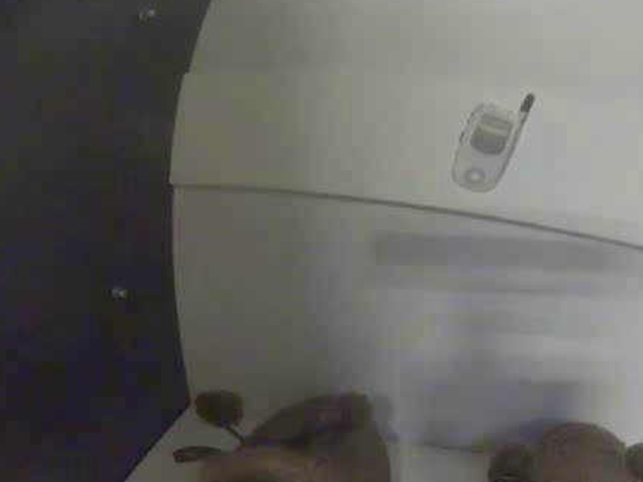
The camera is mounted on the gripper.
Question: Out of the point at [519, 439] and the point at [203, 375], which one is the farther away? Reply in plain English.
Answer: The point at [203, 375], I'd say.

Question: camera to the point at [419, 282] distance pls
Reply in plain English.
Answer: Approximately 0.234 m.

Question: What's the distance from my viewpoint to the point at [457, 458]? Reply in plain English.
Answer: It's about 0.243 m away.

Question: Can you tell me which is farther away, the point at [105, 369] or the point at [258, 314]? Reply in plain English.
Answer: The point at [258, 314], I'd say.

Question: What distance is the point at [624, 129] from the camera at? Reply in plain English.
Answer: Roughly 0.189 m.

